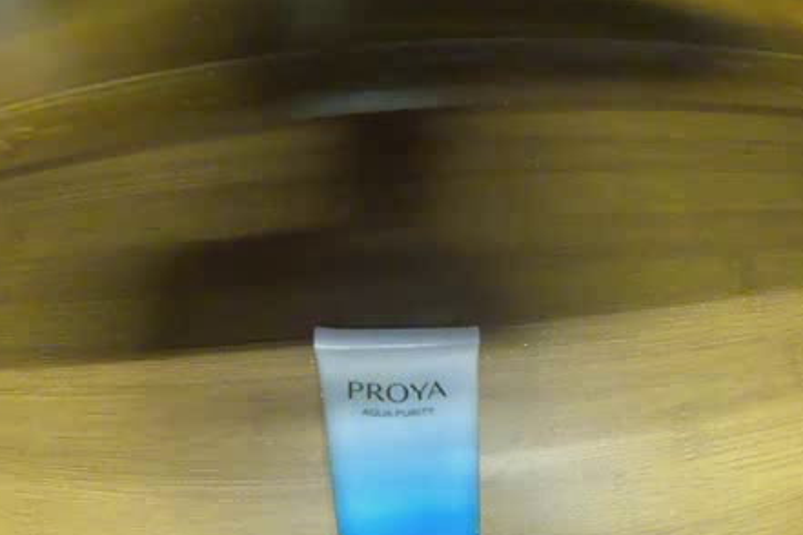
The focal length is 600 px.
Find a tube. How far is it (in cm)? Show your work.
Pixel: (406, 519)
Endpoints: (337, 525), (481, 523)
Apparent size = sqrt((481 - 337)^2 + (525 - 523)^2) = 144 px
True size: about 3.3 cm
Depth = focal length * true size / apparent size = 600 * 3.3 / 144 = 13.8 cm
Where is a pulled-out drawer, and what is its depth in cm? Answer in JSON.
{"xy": [736, 446], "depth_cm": 16.8}
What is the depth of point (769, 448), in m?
0.168
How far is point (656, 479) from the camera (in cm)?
16.5
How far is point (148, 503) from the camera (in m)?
0.155
